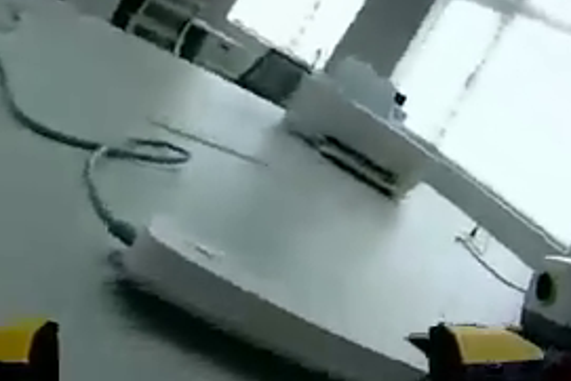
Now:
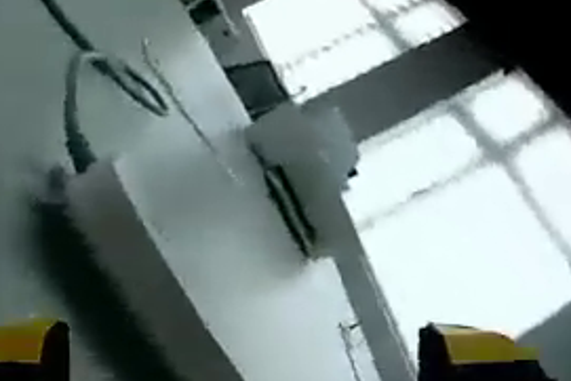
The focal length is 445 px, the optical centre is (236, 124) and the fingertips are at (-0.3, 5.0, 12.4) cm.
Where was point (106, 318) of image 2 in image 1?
[217, 344]
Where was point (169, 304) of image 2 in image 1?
[263, 315]
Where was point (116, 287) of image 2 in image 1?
[210, 319]
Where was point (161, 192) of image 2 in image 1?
[231, 226]
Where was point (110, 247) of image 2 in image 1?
[187, 293]
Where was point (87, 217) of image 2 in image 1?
[153, 279]
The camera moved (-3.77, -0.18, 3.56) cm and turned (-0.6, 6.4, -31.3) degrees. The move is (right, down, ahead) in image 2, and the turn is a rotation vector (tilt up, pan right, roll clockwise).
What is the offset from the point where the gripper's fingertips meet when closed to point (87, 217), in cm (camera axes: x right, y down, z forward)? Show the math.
In image 1: (153, 279)
Lens distortion: small
Without the rotation = (153, 279) rotated by (0.6, -6.4, 31.3) degrees = (32, 198)
Shift in x = 32 - 87 = -55 px
Pixels from centre = 32 - 236 = -204 px
Depth = (focal length * move right - pixels from centre * move ahead) / shift = (445 * (-3.77) - (-204) * 3.56) / (-55) = (-1677.65 - (-726.24)) / (-55) = -951.41 / (-55) = 17.3 cm
Right of the camera ≈ -6.1 cm
Down from the camera ≈ 3.8 cm
Offset = (right, down, depth) - fingertips = (-6.1, 3.8, 17.3) - (-0.3, 5.0, 12.4) = (-5.8, -1.2, 4.9) cm
Is that point where the fingertips would close? no
